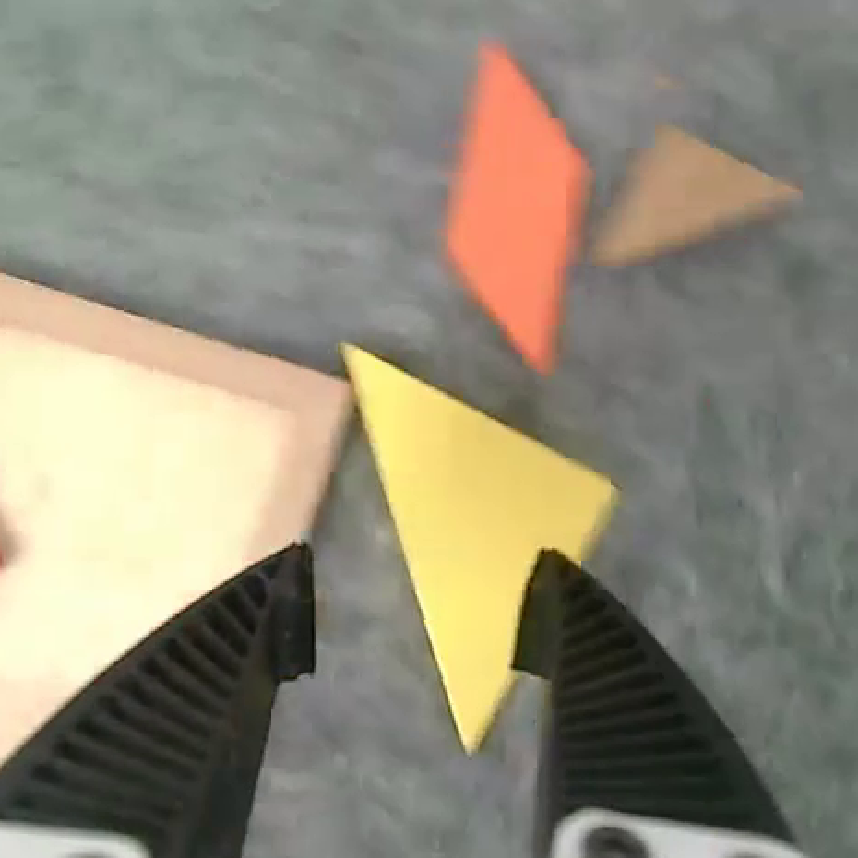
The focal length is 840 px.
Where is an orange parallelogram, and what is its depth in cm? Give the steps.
Location: (517, 198)
Opposite edges: (451, 196), (584, 220)
Span in pixels = sqrt((584 - 451)**2 + (220 - 196)**2) = 135 px
Real span ~ 3.1 cm
Distance from the camera = focal length * real span / span in pixels = 840 * 3.1 / 135 = 19.3 cm
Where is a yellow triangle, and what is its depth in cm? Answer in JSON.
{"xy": [478, 508], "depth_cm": 18.5}
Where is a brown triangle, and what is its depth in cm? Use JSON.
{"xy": [679, 194], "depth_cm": 19.1}
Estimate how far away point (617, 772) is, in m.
0.084
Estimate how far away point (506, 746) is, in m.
0.193
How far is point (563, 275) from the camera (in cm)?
19.1
